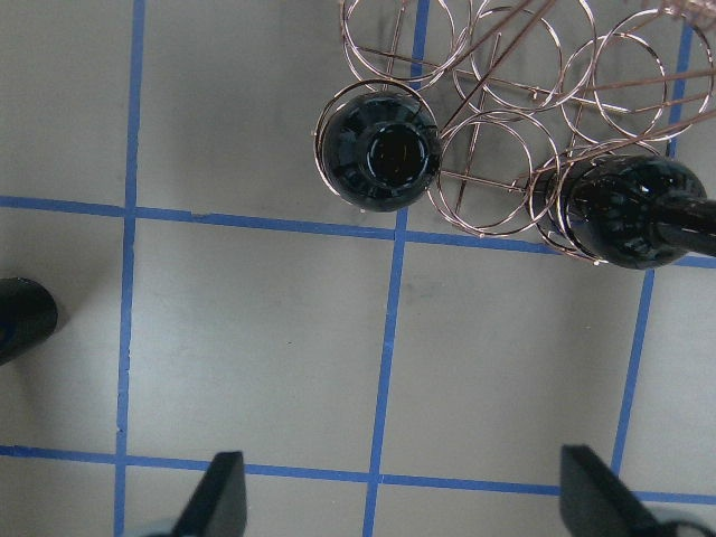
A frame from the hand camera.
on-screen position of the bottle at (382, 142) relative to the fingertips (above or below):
above
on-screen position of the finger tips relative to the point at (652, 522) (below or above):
above
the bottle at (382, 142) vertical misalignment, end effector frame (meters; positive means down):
-0.104
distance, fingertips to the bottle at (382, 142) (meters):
0.119
